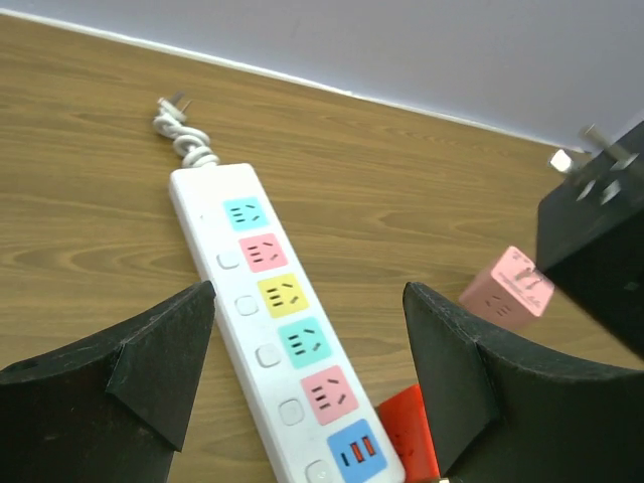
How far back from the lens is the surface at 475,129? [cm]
66.5cm
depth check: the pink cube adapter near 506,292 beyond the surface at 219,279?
yes
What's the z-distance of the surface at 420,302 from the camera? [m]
0.128m
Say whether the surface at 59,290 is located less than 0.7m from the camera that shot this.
yes
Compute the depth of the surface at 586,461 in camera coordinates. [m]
0.053m
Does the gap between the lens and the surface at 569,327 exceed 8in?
yes
